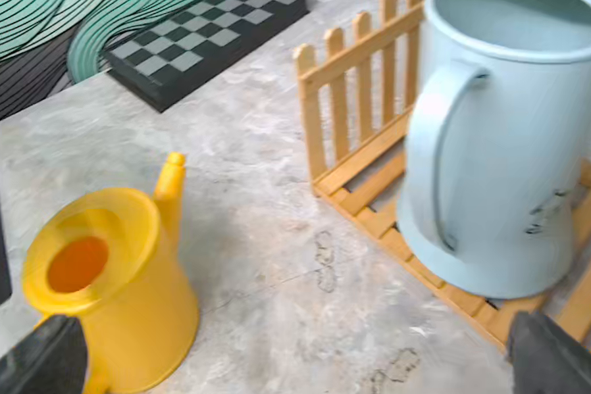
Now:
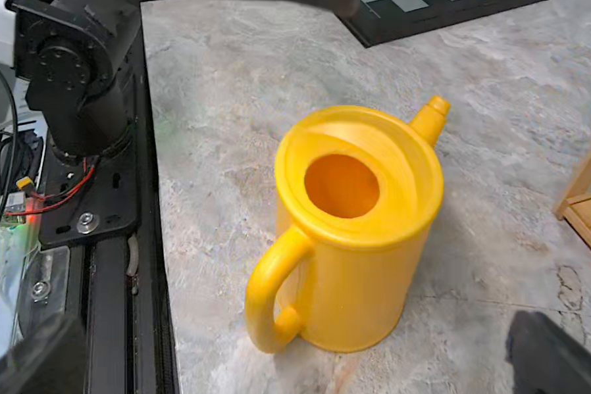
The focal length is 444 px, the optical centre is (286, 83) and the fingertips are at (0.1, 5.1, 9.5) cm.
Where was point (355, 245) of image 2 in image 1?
[90, 307]
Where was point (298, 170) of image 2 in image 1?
[39, 271]
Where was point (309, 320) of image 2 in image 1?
[112, 377]
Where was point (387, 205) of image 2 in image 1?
[115, 261]
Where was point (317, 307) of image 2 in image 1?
[112, 364]
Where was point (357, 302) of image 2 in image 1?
[137, 345]
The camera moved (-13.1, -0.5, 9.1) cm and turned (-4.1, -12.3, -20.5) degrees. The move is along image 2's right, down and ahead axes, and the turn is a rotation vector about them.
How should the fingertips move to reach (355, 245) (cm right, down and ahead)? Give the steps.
In image 1: (90, 307)
Lens distortion: small
Corrected for the turn = (90, 307) rotated by (4.1, 12.3, 20.5) degrees = (145, 196)
Disparity in x = 145 - 355 = -210 px
Pixels from centre = 145 - 286 = -141 px
Depth = (focal length · move right - pixels from centre · move ahead) / disparity = (444 · (-13.1) - (-141) · 9.1) / (-210) = (-5816.4 - (-1283.1)) / (-210) = -4533.3 / (-210) = 21.6 cm
Right of the camera ≈ 3.4 cm
Down from the camera ≈ 7.4 cm
From the fingertips = (right, down, depth) - fingertips = (3.4, 7.4, 21.6) - (0.1, 5.1, 9.5) = (3.3, 2.3, 12.1) cm
Between the fingers? no
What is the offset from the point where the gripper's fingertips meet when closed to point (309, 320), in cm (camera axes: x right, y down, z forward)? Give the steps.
In image 1: (112, 377)
Lens distortion: small
Corrected for the turn = (112, 377) rotated by (4.1, 12.3, 20.5) degrees = (143, 260)
Disparity in x = 143 - 309 = -166 px
Pixels from centre = 143 - 286 = -143 px
Depth = (focal length · move right - pixels from centre · move ahead) / disparity = (444 · (-13.1) - (-143) · 9.1) / (-166) = (-5816.4 - (-1301.3)) / (-166) = -4515.1 / (-166) = 27.2 cm
Right of the camera ≈ 1.4 cm
Down from the camera ≈ 13.6 cm
From the fingertips = (right, down, depth) - fingertips = (1.4, 13.6, 27.2) - (0.1, 5.1, 9.5) = (1.3, 8.5, 17.7) cm
Between the fingers? no
